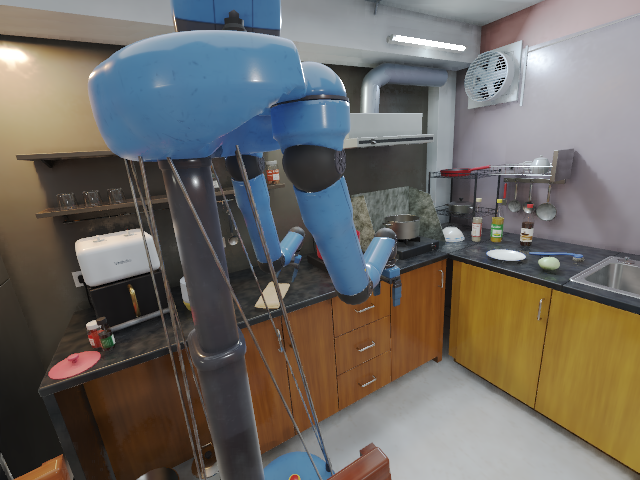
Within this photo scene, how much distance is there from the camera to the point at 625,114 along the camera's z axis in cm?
161.2

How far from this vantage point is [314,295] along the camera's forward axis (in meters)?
1.485

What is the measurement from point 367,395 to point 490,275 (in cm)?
106.1

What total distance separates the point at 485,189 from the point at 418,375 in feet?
4.900

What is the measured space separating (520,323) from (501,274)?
274mm

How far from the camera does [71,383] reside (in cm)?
101.9

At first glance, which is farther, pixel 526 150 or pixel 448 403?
pixel 526 150

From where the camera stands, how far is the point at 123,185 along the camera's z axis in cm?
150.7

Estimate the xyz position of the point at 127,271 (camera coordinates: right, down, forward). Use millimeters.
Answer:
(-806, 132, 1258)

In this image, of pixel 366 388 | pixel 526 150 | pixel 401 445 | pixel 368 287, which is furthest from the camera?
pixel 526 150

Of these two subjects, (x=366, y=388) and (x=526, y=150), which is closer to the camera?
(x=366, y=388)

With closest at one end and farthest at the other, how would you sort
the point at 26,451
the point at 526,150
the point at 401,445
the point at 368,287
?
the point at 368,287, the point at 26,451, the point at 401,445, the point at 526,150

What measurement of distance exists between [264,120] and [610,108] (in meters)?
2.058

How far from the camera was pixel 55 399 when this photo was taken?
3.341 feet

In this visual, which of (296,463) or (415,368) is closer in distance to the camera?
(296,463)

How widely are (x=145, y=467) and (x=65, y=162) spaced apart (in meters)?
1.516

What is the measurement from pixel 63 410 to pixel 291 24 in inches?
73.86

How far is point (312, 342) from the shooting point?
1527 millimetres

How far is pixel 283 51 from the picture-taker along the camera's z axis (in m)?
0.380

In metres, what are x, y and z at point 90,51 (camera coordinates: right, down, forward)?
(-1.028, -0.844, 1.346)

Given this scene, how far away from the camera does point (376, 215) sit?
88.11 inches

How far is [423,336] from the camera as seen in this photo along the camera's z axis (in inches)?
78.27

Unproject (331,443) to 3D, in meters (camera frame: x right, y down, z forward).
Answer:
(0.062, 1.102, 1.628)
